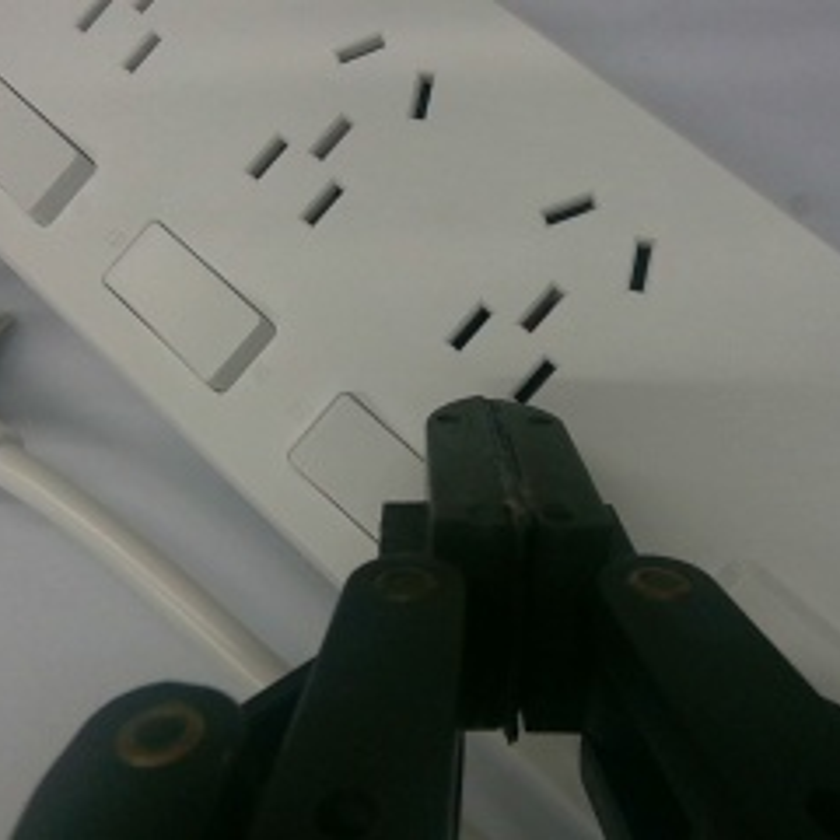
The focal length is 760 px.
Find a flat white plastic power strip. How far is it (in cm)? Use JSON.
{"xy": [733, 330], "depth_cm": 10.8}
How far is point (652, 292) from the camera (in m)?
0.110
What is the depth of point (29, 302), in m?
0.154
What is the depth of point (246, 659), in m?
0.114
